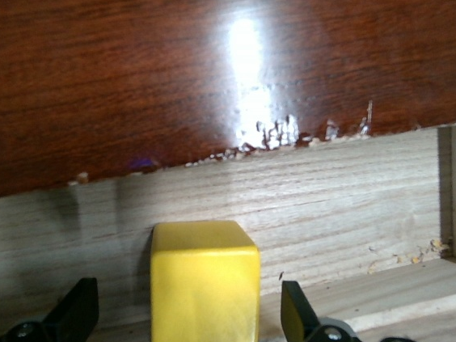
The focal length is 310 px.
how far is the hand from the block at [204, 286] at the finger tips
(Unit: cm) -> 2.6
